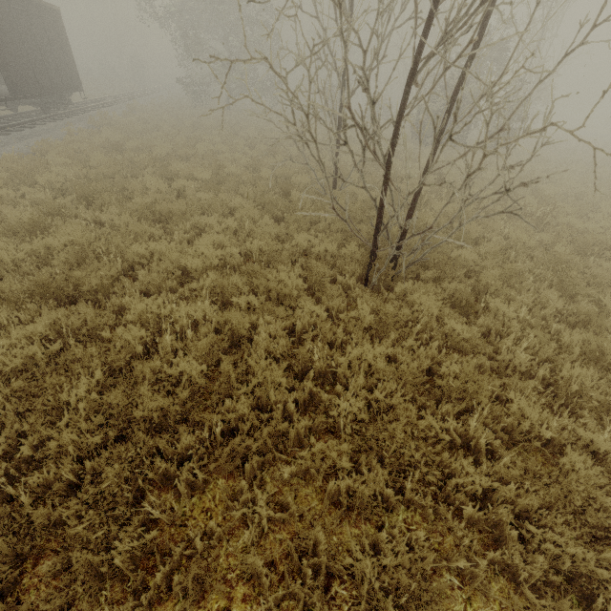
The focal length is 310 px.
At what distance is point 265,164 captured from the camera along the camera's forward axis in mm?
12523

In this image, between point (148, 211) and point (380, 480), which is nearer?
point (380, 480)

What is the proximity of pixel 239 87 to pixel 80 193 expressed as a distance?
84.5 feet

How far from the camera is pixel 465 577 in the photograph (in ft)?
8.43

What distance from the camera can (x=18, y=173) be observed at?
9.11 meters

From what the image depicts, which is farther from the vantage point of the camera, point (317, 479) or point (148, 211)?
point (148, 211)

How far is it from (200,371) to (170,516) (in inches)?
56.6

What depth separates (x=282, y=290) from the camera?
191 inches

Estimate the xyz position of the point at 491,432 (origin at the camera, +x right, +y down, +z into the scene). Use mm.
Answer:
(2035, 1397, 3348)

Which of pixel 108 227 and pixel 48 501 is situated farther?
pixel 108 227

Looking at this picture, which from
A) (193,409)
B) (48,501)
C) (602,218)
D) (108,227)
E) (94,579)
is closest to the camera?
(94,579)

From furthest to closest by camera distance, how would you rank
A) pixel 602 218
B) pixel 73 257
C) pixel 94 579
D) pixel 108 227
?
pixel 602 218 → pixel 108 227 → pixel 73 257 → pixel 94 579

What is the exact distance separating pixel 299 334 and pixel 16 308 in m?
4.14

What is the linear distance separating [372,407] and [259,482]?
5.03ft

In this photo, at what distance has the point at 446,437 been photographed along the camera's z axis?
127 inches

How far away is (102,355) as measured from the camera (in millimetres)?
3611

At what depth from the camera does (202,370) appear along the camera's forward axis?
13.0 feet

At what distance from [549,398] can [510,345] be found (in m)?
0.99

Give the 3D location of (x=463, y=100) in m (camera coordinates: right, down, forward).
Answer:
(9.34, -12.11, 18.06)

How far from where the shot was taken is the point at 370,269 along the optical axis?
592cm

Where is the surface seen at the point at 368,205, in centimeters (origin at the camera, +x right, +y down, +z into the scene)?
(183, -288, 880)

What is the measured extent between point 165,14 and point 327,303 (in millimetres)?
30402
